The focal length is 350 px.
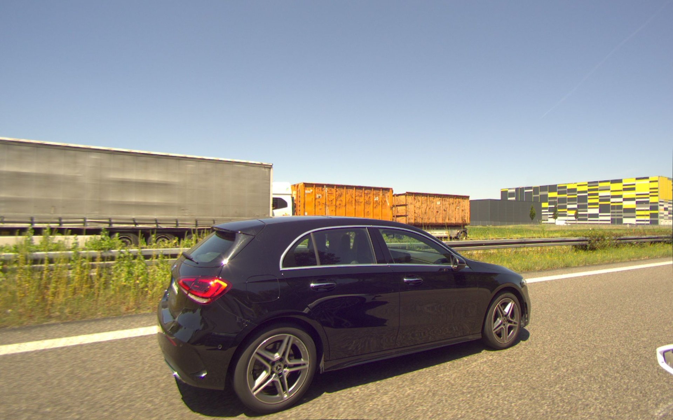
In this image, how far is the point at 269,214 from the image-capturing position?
1604cm

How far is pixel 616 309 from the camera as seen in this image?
574cm

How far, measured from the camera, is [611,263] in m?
11.2

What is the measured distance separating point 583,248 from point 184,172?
55.5 feet

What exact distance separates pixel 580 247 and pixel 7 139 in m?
22.0

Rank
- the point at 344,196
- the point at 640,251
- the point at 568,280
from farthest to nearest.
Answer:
1. the point at 344,196
2. the point at 640,251
3. the point at 568,280

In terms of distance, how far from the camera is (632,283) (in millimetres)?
8022

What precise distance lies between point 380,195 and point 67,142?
57.6ft

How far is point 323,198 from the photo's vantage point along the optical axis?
869 inches

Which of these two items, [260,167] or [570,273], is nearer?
[570,273]

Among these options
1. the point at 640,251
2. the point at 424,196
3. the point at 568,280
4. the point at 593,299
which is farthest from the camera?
the point at 424,196

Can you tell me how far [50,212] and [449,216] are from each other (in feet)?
81.8

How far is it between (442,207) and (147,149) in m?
21.3

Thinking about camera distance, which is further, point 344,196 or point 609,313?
point 344,196

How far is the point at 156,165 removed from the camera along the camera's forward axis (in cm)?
1378

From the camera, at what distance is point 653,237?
61.8 ft

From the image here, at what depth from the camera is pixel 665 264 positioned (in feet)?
36.9

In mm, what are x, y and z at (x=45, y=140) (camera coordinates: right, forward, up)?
(-10244, 12039, 2413)

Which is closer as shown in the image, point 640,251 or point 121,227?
point 121,227

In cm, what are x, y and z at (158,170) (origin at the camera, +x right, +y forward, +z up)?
(-721, 1379, 160)

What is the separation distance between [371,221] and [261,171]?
11.0 meters

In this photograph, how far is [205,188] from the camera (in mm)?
14679

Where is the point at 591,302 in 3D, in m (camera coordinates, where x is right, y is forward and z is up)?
(4.50, 6.15, -1.54)
